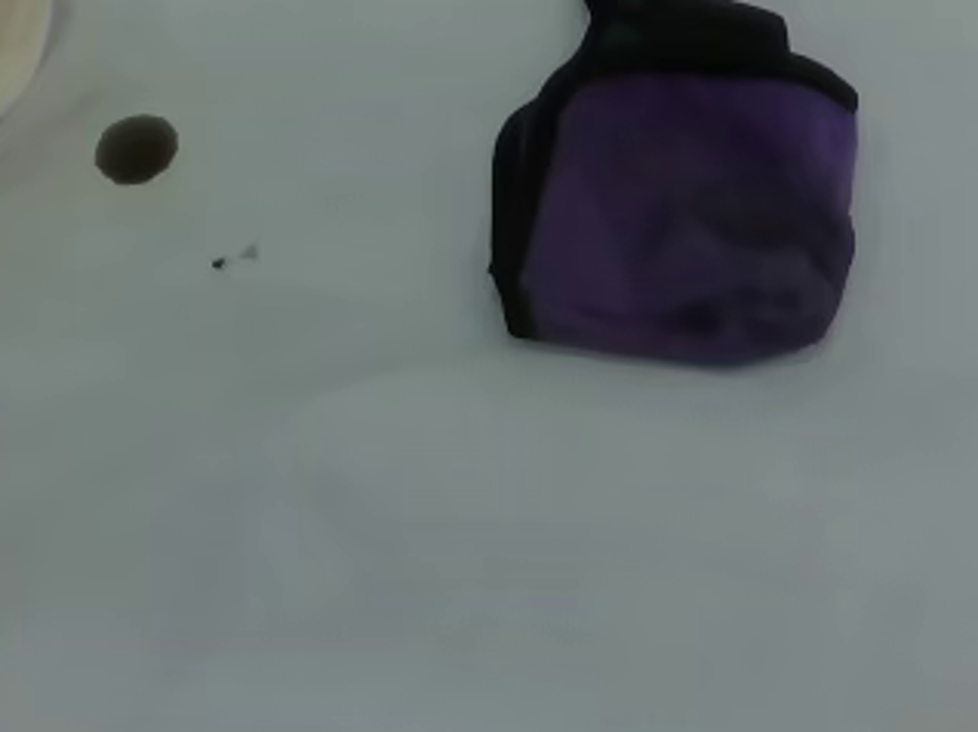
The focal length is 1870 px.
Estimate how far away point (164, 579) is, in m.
0.541
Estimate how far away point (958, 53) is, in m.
0.623
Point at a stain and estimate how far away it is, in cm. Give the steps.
Pixel: (139, 146)
Edge pixels: (96, 149), (176, 149)
Apparent size = 176 - 96 = 80 px
Real size ≈ 2.7 cm
Depth = focal length · real size / apparent size = 1870 · 2.7 / 80 = 63.1 cm
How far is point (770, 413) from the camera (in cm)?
55.3
